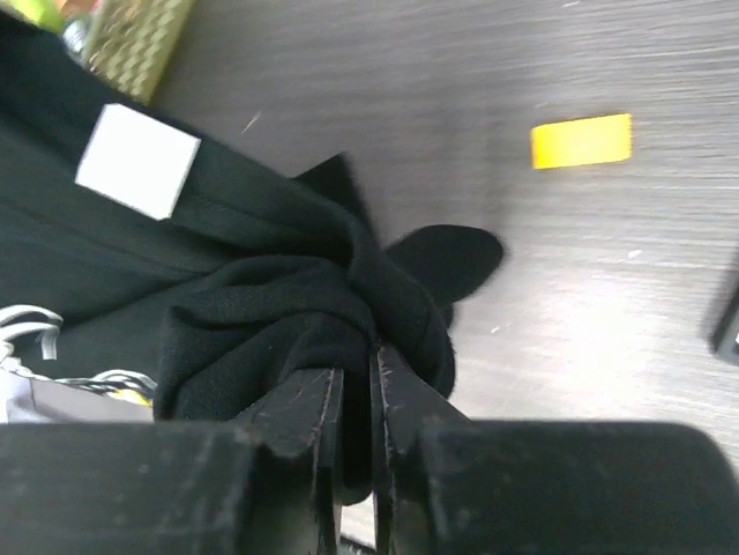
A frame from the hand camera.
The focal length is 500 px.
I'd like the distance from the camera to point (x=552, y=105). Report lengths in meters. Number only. 0.307
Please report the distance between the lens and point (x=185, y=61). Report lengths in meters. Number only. 0.441
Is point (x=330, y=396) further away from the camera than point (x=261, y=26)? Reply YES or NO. NO
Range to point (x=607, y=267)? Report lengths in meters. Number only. 0.312
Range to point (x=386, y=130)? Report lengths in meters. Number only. 0.364
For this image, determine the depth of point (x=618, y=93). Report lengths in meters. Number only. 0.290
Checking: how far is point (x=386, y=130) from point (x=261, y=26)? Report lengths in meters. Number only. 0.139
